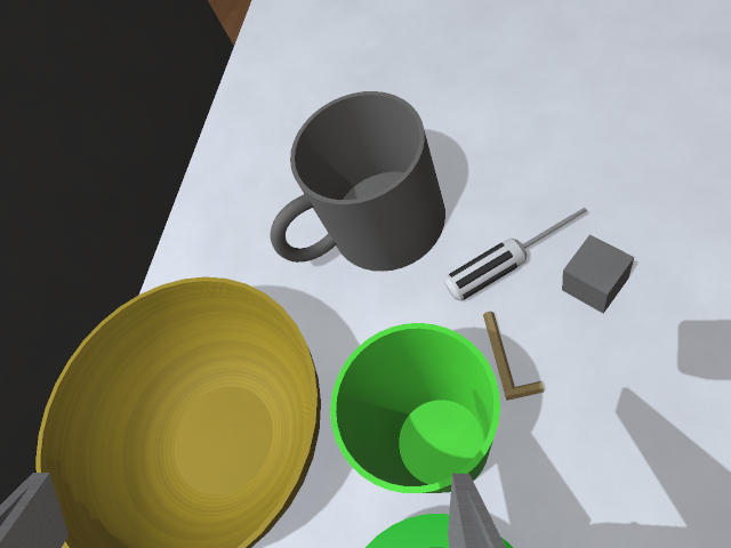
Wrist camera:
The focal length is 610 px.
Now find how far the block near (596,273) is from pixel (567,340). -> 0.047 m
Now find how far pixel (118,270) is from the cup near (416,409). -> 0.555 m
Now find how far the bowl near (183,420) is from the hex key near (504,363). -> 0.221 m
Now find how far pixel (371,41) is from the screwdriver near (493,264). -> 0.262 m
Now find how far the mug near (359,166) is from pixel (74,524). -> 0.298 m
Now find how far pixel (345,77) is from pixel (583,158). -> 0.217 m
